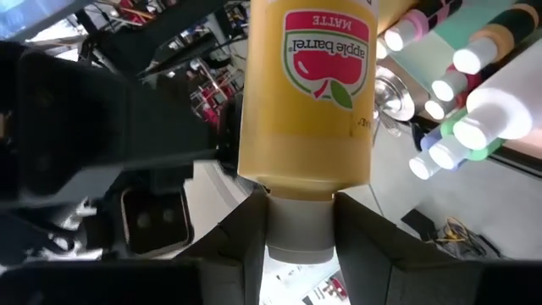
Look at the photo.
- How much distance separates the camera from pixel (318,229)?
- 9.2 centimeters
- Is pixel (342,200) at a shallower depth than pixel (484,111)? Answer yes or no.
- yes
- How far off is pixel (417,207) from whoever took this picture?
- 301.3 centimeters
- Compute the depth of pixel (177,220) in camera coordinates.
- 18.8 centimeters
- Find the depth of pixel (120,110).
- 10.8 centimeters
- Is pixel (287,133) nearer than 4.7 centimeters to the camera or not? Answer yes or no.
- no
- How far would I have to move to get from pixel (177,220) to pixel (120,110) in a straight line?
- 10.2 centimeters
